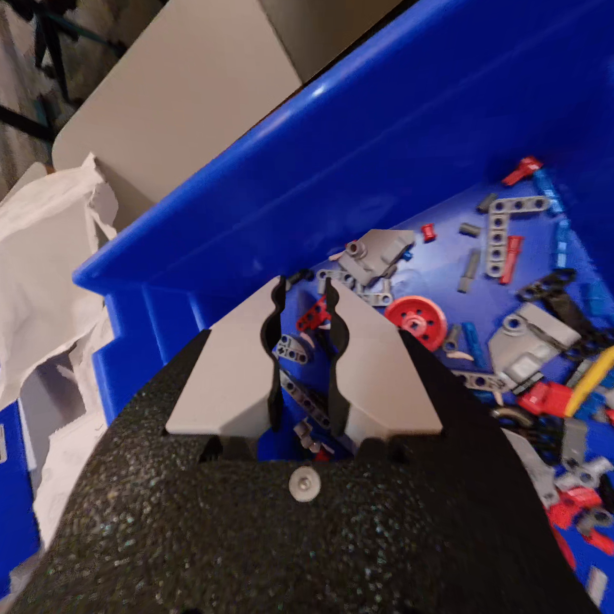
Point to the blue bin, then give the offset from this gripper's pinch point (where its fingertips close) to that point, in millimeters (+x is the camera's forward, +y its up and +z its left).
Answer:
[332, 149], offset (-68, 37, -8)

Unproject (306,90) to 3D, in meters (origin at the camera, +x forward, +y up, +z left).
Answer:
(0.069, 0.058, 0.000)

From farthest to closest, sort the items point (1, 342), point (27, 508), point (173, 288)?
point (27, 508)
point (1, 342)
point (173, 288)

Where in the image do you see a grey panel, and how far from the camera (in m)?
(378, 252), 0.150 m

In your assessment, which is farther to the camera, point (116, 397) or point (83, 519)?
point (116, 397)

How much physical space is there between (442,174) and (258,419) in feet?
0.42

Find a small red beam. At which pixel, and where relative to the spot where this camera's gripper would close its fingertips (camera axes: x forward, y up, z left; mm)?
(314, 315), offset (16, -20, -5)

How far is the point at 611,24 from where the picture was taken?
0.237ft

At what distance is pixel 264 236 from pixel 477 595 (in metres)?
0.12

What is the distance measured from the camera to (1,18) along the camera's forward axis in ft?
5.85

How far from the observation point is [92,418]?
17.3cm

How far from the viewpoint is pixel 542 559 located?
0.145 feet

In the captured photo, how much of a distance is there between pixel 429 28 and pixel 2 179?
9.154 ft

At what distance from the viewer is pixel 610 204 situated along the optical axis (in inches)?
4.00

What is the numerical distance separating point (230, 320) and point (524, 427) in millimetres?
148

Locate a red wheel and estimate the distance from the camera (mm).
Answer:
(415, 320), 138 mm

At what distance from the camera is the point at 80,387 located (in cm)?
23.4

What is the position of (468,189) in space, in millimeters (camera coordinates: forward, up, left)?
(140, 64, -88)

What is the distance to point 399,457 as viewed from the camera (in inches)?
2.44

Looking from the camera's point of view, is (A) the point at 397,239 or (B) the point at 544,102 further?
(A) the point at 397,239

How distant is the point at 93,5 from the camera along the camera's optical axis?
1.39 metres
